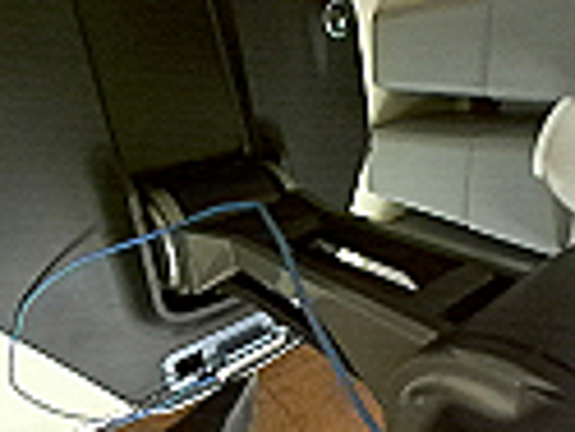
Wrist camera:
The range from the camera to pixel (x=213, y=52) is 58.8 centimetres.
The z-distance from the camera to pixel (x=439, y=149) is 94.4 centimetres.
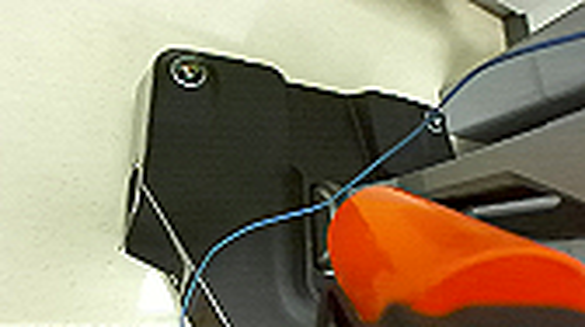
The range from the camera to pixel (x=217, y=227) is 41.9 centimetres.
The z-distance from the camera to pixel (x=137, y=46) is 76.5 centimetres.
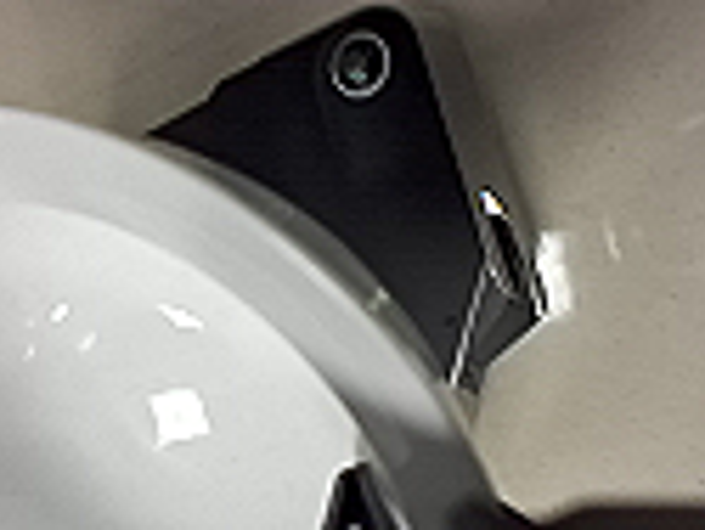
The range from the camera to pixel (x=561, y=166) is 66.1 centimetres.
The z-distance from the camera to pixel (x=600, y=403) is 69.4 centimetres.
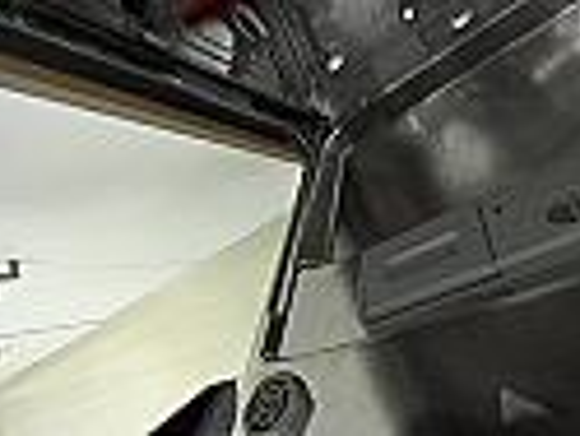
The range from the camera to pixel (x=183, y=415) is 9.7 centimetres.
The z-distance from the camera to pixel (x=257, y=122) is 73.1 centimetres.
